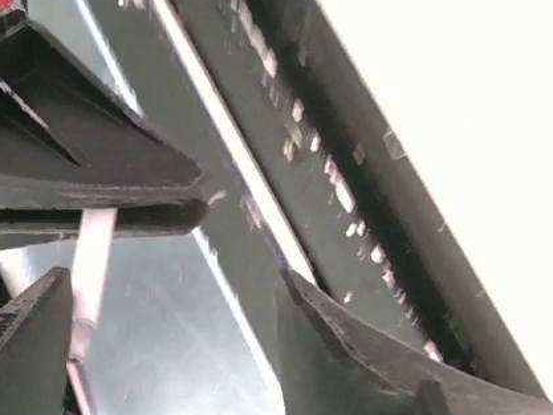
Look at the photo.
Q1. How far from the spot at 97,305 is the spot at 459,407?
A. 3 cm B. 10 cm C. 6 cm
A1. B

Q2. Going by depth from the camera, is the spot at 177,328 the nearer one relative to the spot at 82,281?
A. No B. Yes
A2. A

Q3. Camera distance of the spot at 459,407?
A. 7 cm B. 15 cm
A3. A

Q4. Depth reading at the spot at 97,305?
A. 15 cm B. 21 cm
A4. A

Q5. What's the z-distance of the spot at 214,369 from the camera?
A. 273 cm B. 79 cm C. 42 cm D. 146 cm
A5. C

